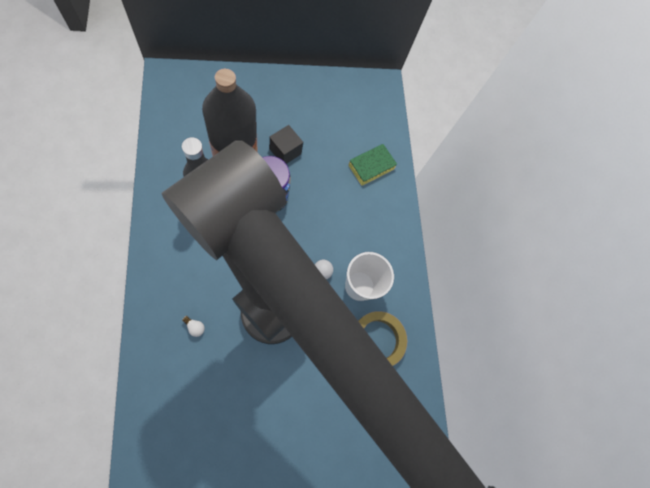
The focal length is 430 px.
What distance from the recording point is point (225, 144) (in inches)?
29.15

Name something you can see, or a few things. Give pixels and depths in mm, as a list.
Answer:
- cup (368,276): 899 mm
- block (286,144): 913 mm
- bulb (193,326): 800 mm
- ball (325,267): 856 mm

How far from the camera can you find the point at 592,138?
2.592 feet

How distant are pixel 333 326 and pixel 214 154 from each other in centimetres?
47.6

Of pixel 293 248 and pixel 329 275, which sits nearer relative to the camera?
pixel 293 248

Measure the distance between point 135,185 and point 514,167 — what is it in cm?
86.3

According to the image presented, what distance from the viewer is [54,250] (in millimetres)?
1546

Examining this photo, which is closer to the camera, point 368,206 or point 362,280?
point 362,280

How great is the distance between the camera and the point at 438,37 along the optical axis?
6.834ft

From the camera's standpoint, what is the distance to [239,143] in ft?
1.534

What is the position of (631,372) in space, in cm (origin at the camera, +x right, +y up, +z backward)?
(50.7, -21.3, -71.3)

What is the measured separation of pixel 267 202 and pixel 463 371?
1.069 m

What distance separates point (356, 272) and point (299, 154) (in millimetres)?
293

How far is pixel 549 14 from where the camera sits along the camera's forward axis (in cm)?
90.3

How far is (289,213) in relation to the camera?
0.923 metres

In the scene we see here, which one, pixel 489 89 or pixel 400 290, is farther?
pixel 489 89

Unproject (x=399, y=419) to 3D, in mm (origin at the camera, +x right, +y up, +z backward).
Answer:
(81, -192, -472)

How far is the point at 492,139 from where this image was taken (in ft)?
3.712
